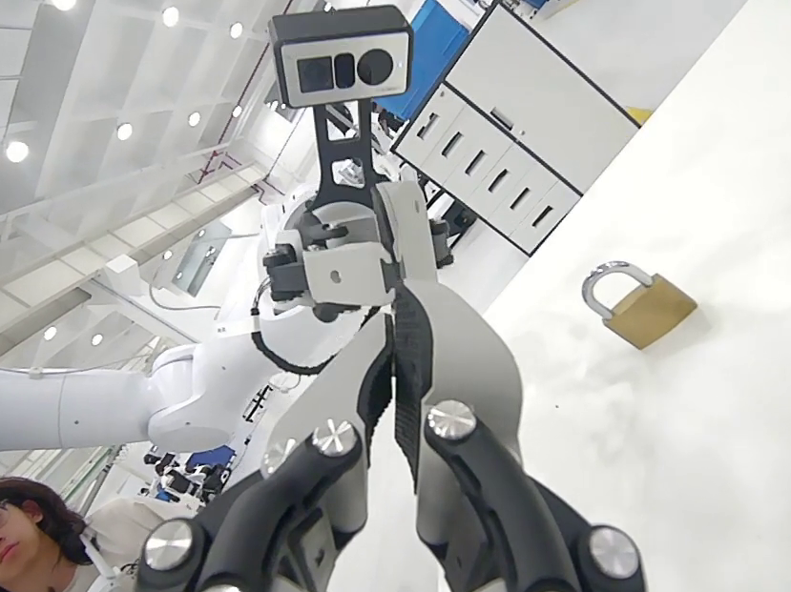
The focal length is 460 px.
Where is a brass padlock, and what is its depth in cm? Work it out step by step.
Position in the image: (649, 306)
Endpoints: (612, 331), (655, 274)
Apparent span = √((655 - 612)² + (331 - 274)²) = 71 px
Physical span ≈ 4.2 cm
Depth = focal length · physical span / apparent span = 460 · 4.2 / 71 = 27.2 cm
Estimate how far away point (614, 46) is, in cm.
293.9
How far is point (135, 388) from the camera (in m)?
0.474
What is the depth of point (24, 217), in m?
4.035
